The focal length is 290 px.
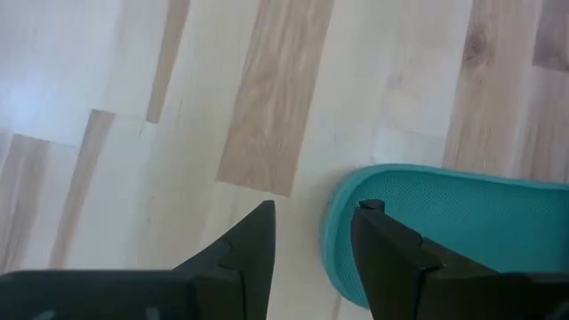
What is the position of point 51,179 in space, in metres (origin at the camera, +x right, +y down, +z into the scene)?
(-0.151, 0.011, 0.183)

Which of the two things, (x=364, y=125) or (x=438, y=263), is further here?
(x=364, y=125)

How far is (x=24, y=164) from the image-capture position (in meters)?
0.18

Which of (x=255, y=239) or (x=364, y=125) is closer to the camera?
(x=255, y=239)

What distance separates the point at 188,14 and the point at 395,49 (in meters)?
0.14

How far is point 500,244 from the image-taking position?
0.582 feet

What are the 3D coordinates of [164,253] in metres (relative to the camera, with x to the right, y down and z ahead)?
(-0.076, 0.057, 0.179)

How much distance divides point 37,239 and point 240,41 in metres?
0.18

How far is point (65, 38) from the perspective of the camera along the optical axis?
0.19m

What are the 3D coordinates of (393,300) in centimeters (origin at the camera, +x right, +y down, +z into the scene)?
(2.7, 3.4, 7.2)

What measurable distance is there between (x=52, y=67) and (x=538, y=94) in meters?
0.32

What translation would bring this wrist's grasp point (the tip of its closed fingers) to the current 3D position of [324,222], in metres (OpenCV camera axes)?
(0.013, 0.018, 0.067)

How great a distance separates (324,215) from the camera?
18.1 centimetres

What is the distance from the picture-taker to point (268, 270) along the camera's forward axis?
0.288 feet

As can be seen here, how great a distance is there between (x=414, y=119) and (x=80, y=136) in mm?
217

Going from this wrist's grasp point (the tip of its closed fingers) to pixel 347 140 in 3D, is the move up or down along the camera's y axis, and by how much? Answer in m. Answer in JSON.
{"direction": "up", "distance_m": 0.033}

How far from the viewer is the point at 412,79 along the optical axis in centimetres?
18.9

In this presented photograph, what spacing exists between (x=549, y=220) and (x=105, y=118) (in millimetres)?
290

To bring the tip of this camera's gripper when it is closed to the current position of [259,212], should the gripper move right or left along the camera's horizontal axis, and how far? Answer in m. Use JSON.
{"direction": "left", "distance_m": 0.019}

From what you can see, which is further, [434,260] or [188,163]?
[188,163]

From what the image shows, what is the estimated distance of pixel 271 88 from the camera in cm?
18.8

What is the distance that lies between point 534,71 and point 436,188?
0.10m

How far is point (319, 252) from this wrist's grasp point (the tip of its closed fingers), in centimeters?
8.0

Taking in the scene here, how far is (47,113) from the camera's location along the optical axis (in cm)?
18.7

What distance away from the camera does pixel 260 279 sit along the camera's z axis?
7.4cm
